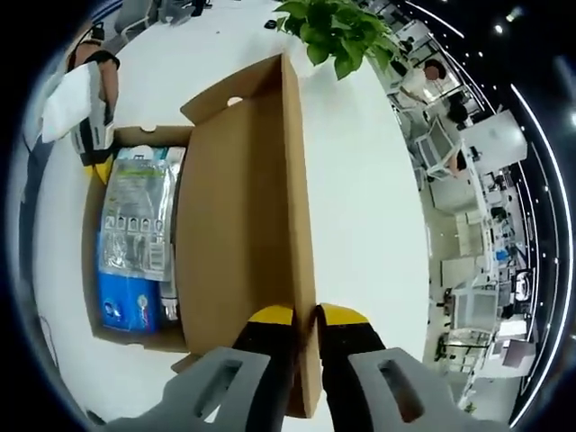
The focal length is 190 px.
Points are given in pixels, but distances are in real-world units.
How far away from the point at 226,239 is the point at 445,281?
8.443ft

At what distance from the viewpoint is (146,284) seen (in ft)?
0.567

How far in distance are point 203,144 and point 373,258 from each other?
41.0 centimetres

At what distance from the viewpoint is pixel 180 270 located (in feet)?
0.558

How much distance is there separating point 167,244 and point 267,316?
0.593 feet

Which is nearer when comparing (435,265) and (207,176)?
(207,176)

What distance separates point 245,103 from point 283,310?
21.4 cm

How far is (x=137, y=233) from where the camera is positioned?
0.572 ft

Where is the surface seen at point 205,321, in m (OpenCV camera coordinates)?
(-0.087, 0.095, 0.142)

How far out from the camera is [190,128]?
20.9cm

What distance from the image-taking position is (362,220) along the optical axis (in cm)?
42.9

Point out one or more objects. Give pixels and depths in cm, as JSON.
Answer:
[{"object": "raised lid", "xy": [238, 207], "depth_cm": 16.0}]

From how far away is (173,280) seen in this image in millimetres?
202

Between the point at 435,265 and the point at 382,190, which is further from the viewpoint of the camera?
the point at 435,265

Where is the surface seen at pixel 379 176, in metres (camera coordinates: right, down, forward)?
(0.229, -0.122, 0.503)

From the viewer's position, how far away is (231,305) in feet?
0.468

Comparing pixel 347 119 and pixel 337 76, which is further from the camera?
pixel 347 119

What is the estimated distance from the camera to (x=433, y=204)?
216.3 cm
